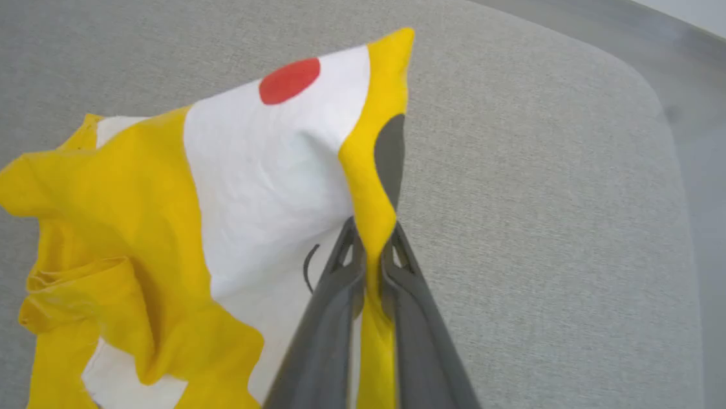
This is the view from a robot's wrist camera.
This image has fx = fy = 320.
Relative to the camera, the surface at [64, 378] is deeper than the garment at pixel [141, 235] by 27 mm.
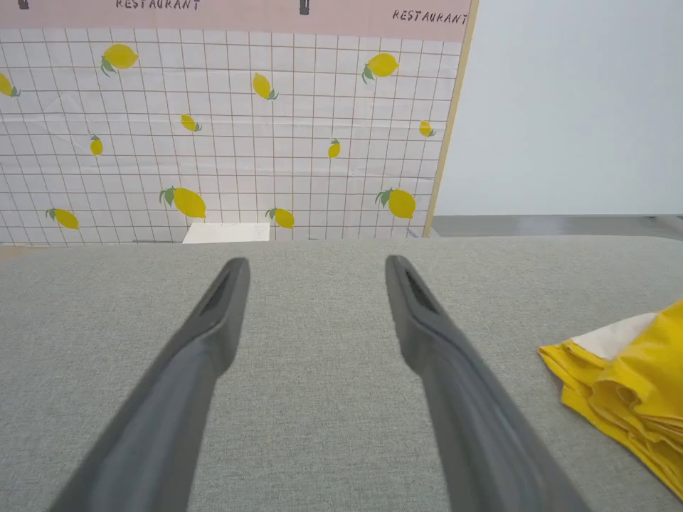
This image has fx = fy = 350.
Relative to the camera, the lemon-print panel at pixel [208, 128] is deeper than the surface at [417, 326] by 721 mm.
